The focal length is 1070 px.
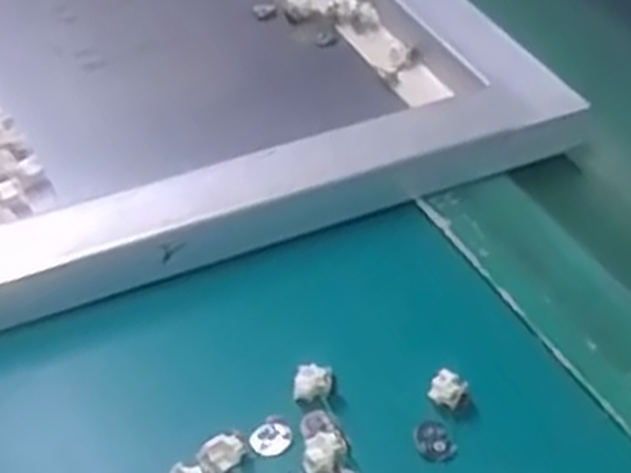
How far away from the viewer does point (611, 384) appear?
0.412m

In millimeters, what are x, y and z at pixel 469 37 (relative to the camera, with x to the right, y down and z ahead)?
(82, -106, 573)

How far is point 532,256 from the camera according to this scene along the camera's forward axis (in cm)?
47.6

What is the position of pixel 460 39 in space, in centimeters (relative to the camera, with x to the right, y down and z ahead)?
(7.8, -10.6, 57.8)

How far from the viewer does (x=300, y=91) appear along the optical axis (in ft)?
2.001

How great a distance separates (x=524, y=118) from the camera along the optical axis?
509 mm

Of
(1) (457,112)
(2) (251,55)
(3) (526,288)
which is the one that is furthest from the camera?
(2) (251,55)

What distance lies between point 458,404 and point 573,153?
0.573 feet

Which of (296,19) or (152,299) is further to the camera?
(296,19)

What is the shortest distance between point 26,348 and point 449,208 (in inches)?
7.79

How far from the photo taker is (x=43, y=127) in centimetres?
57.4

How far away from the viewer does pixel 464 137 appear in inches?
19.85

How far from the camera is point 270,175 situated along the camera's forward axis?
0.486 m

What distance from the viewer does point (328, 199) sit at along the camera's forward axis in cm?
48.6

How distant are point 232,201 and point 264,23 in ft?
0.678

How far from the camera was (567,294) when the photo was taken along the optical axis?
0.455 m

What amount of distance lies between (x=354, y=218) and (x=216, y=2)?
0.746 ft

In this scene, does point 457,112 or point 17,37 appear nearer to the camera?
point 457,112

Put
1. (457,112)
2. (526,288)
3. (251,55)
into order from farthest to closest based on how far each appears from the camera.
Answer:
(251,55) → (457,112) → (526,288)

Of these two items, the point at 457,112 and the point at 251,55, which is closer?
the point at 457,112

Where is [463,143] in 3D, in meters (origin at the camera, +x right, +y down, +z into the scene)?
(0.069, -0.044, 0.503)

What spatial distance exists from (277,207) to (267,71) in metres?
0.161

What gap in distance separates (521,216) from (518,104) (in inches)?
2.21
